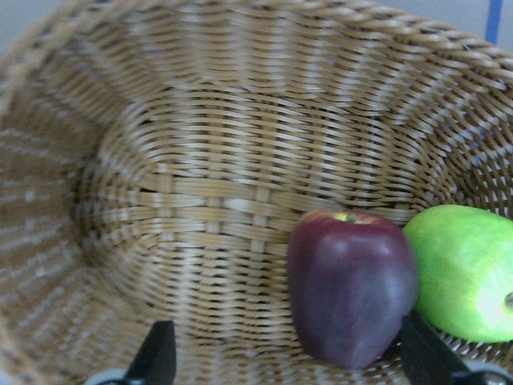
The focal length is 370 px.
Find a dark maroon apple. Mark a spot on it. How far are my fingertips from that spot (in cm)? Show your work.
Where the fingertips would meet: at (285, 326), depth ~ 16.0 cm
Dark maroon apple: at (353, 278), depth ~ 18.8 cm
Ahead = object depth - fingertip depth = 18.8 - 16.0 = 2.8 cm
Right of the fingertips ~ 3.6 cm
Down from the fingertips ~ -1.4 cm
Straight-line distance = sqrt(ahead**2 + right**2 + down**2) = sqrt(2.8**2 + 3.6**2 + (-1.4)**2) = 4.8 cm
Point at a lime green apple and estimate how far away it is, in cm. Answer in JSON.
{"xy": [462, 244], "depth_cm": 20.7}
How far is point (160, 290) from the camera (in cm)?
24.7
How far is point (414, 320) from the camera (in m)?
0.14
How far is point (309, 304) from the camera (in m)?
0.21
